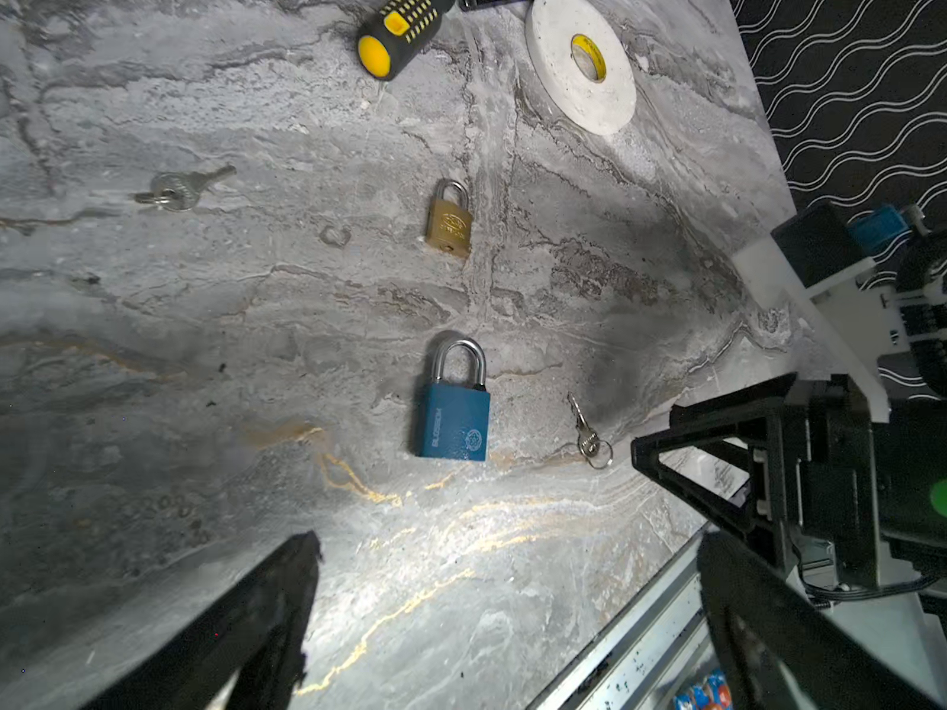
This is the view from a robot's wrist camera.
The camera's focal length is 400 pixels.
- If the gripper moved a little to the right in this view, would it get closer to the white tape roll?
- yes
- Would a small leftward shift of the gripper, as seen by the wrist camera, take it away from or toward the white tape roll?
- away from
